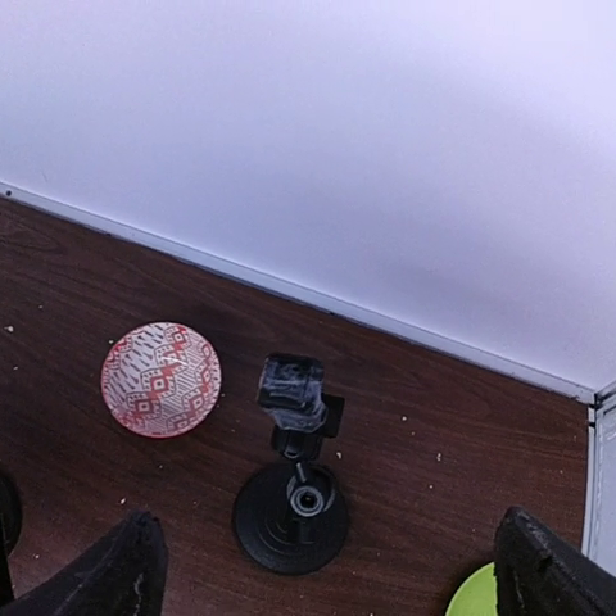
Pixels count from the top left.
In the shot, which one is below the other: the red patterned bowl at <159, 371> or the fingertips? the fingertips
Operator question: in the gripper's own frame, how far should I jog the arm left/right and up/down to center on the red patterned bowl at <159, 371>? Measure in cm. left: 17.4 centimetres and down: 15.2 centimetres
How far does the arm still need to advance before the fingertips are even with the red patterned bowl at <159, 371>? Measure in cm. 30.7 centimetres
